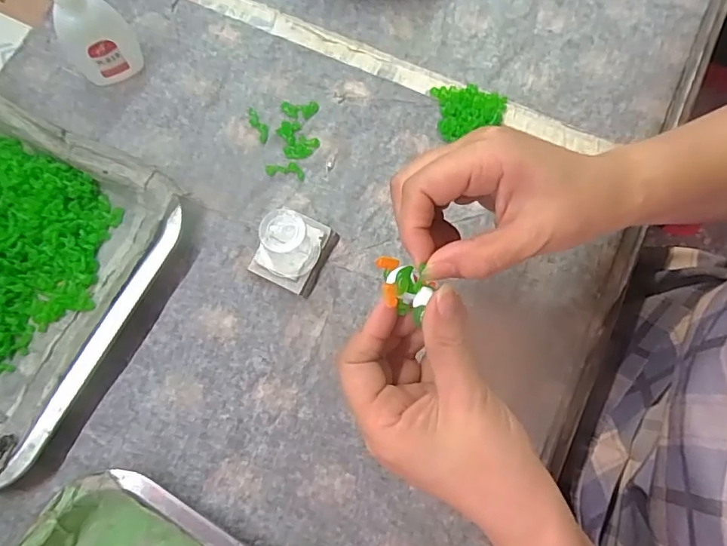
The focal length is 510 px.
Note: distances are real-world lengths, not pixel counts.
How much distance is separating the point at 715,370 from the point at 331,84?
0.300 meters

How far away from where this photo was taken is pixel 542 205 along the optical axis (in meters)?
0.225

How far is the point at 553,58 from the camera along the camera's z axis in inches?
15.01

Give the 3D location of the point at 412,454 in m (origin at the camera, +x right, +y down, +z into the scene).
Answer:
(0.021, 0.078, 0.217)

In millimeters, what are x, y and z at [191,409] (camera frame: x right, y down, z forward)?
(-106, 84, 311)

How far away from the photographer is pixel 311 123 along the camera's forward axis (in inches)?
14.42

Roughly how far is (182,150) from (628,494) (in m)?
0.380

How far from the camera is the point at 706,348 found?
253 mm

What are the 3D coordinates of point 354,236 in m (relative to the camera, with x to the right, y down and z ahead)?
(-0.006, -0.025, 0.343)

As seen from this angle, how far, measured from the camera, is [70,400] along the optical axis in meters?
0.295

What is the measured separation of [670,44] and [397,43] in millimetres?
206

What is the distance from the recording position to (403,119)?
36.7cm

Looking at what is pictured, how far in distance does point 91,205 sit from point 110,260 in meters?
0.040

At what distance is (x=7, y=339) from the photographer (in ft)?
1.029

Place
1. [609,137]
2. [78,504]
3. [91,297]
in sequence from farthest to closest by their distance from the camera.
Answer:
[609,137] → [91,297] → [78,504]

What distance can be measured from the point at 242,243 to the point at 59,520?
188mm

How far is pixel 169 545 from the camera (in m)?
0.288

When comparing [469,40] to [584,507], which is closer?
[584,507]

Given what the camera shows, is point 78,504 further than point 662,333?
No

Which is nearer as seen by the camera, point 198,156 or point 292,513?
point 292,513

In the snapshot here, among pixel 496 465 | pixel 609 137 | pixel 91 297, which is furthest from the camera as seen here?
pixel 609 137

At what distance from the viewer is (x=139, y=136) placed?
0.362 m

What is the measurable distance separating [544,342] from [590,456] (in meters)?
0.102
